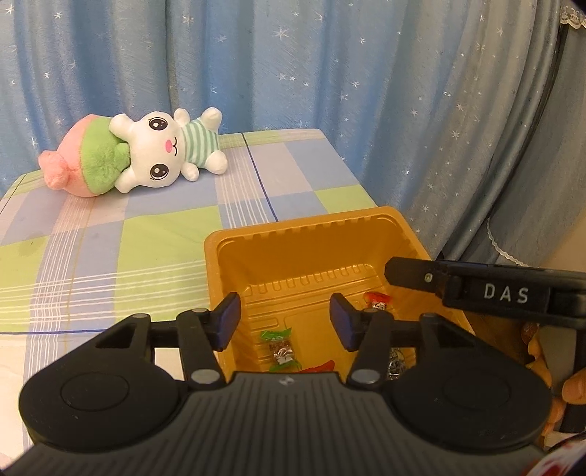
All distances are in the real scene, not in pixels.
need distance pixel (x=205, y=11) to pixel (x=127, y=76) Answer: roughly 210 mm
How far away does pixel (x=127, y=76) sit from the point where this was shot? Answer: roughly 408 mm
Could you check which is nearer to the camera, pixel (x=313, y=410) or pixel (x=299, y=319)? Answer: pixel (x=313, y=410)
